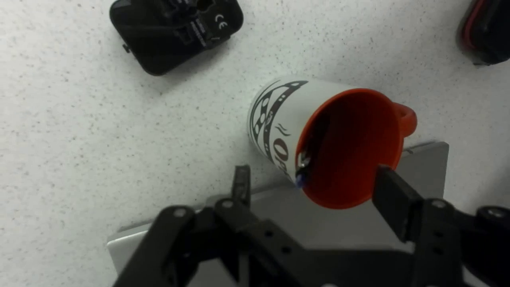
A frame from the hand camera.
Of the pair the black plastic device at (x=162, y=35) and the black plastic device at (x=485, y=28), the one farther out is the black plastic device at (x=485, y=28).
